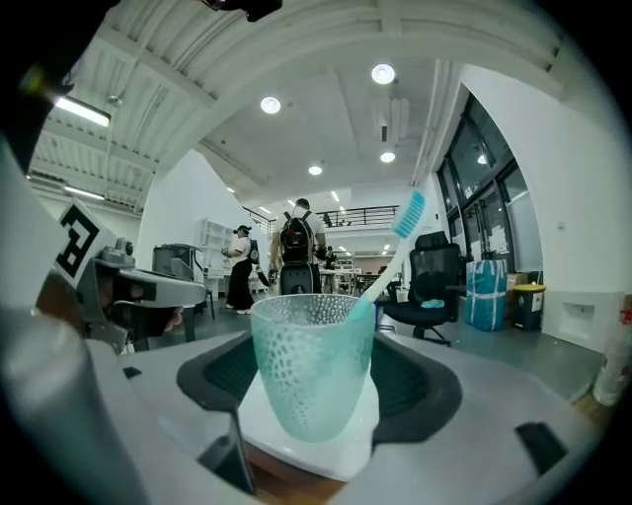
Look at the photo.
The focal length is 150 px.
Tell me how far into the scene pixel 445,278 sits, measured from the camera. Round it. Roughly 1.0 m
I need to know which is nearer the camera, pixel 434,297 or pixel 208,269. Pixel 434,297
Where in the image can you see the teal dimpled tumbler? 311,360
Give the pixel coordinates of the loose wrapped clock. Loose wrapped clock not visible
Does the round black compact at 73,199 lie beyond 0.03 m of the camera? Can't see any round black compact
